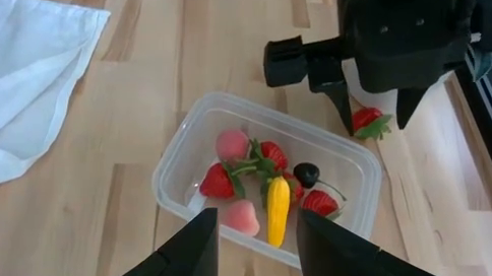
Exercise: find the lateral displacement from the fingertips to the strawberry @ x=313, y=201. A rough figure will do.
Answer:
Right: 2 inches
Is the produce @ x=239, y=218 inside 10 inches of the manipulator's finger tips? Answer yes or no.
Answer:
Yes
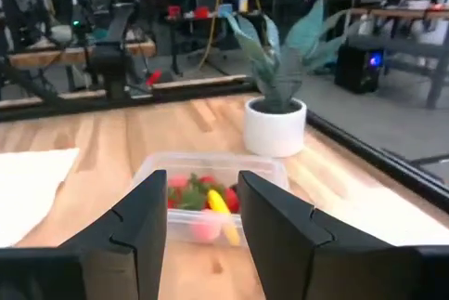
Exercise: find the lateral displacement from the fingertips to the white pot @ x=274, y=131. A rough figure will do.
Answer:
Right: 5 inches
Is the strawberry @ x=231, y=198 inside 7 inches of the manipulator's finger tips? Answer yes or no.
Answer:
No
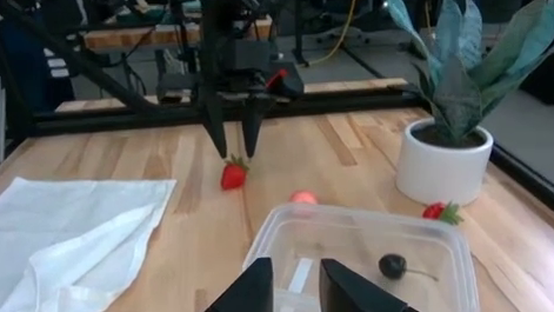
Exercise: find the lateral displacement from the fingertips to the dark round berry. A rough figure will do.
Answer:
Right: 4 inches
Is the strawberry @ x=235, y=170 inside 30 inches of the manipulator's finger tips? Answer yes or no.
Answer:
Yes
